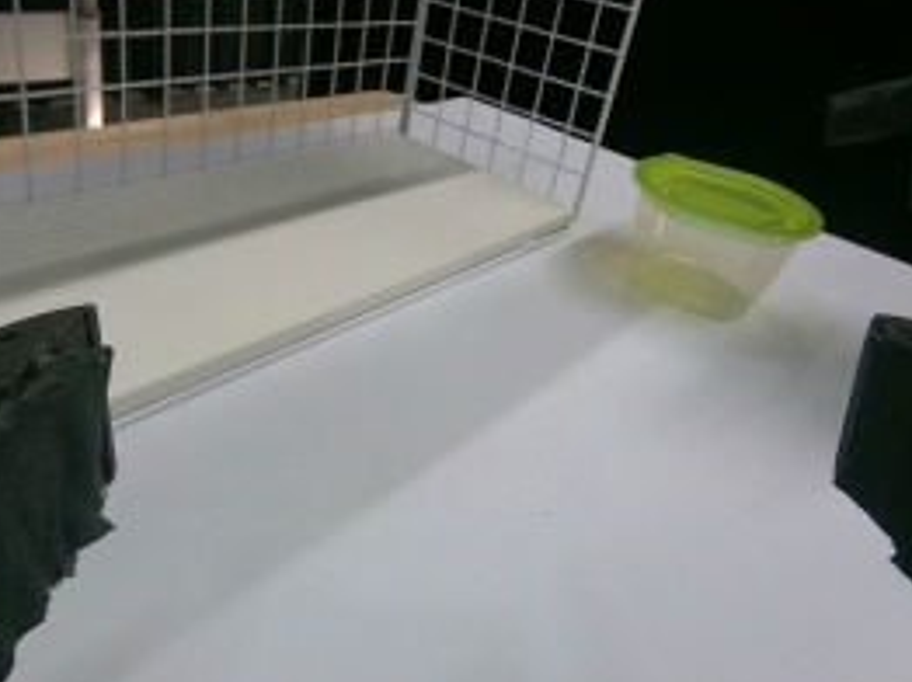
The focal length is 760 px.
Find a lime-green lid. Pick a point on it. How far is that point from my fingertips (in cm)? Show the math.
Where the fingertips would meet: pixel (468, 363), depth ≈ 11.4 cm
Lime-green lid: pixel (743, 217), depth ≈ 40.3 cm
Ahead = object depth - fingertip depth = 40.3 - 11.4 = 28.9 cm
Right of the fingertips ≈ 17.2 cm
Down from the fingertips ≈ -5.9 cm
Total distance = sqrt(ahead^2 + right^2 + down^2) = sqrt(28.9^2 + 17.2^2 + (-5.9)^2) = 34.1 cm
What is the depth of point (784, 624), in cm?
24.3
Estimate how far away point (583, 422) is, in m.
0.319
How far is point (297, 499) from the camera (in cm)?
25.4
